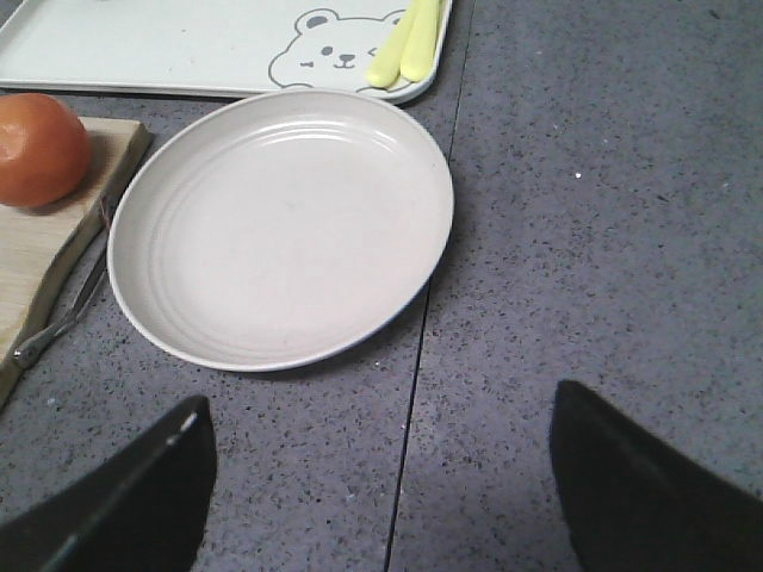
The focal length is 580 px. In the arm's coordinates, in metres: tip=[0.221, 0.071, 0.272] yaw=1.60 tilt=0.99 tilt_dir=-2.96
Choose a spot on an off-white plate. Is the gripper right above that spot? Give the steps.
Off-white plate: pixel (281, 227)
Spot straight below the gripper: (481, 558)
Offset right in the image ~ -0.094 m
Offset up in the image ~ 0.185 m
Image right, in the arm's axes = (cos(yaw), sin(yaw)) = (cos(1.60), sin(1.60)) = (-0.029, 1.000)
Image up, in the arm's axes = (-sin(yaw), cos(yaw)) = (-1.000, -0.029)
Move = offset right * image right + offset up * image up = -0.094 * (-0.029, 1.000) + 0.185 * (-1.000, -0.029) = (-0.182, -0.099) m
Target = tip + move = (0.221, 0.071) + (-0.182, -0.099) = (0.039, -0.028) m
Distance to move = sqrt((-0.182)**2 + (-0.099)**2) = 0.207 m
Lined up (within 0.02 m)? 0.207 >= 0.02, so no
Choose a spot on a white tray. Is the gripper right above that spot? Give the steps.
White tray: pixel (155, 45)
Spot straight below the gripper: (481, 558)
Offset right in the image ~ -0.207 m
Offset up in the image ~ 0.382 m
Image right, in the arm's axes = (cos(yaw), sin(yaw)) = (cos(1.60), sin(1.60)) = (-0.029, 1.000)
Image up, in the arm's axes = (-sin(yaw), cos(yaw)) = (-1.000, -0.029)
Move = offset right * image right + offset up * image up = -0.207 * (-0.029, 1.000) + 0.382 * (-1.000, -0.029) = (-0.376, -0.218) m
Target = tip + move = (0.221, 0.071) + (-0.376, -0.218) = (-0.155, -0.147) m
Distance to move = sqrt((-0.376)**2 + (-0.218)**2) = 0.435 m
Lined up (within 0.02 m)? 0.435 >= 0.02, so no
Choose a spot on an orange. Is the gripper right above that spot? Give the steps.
Orange: pixel (39, 149)
Spot straight below the gripper: (481, 558)
Offset right in the image ~ -0.220 m
Offset up in the image ~ 0.222 m
Image right, in the arm's axes = (cos(yaw), sin(yaw)) = (cos(1.60), sin(1.60)) = (-0.029, 1.000)
Image up, in the arm's axes = (-sin(yaw), cos(yaw)) = (-1.000, -0.029)
Move = offset right * image right + offset up * image up = -0.220 * (-0.029, 1.000) + 0.222 * (-1.000, -0.029) = (-0.216, -0.226) m
Target = tip + move = (0.221, 0.071) + (-0.216, -0.226) = (0.005, -0.155) m
Distance to move = sqrt((-0.216)**2 + (-0.226)**2) = 0.313 m
Lined up (within 0.02 m)? 0.313 >= 0.02, so no
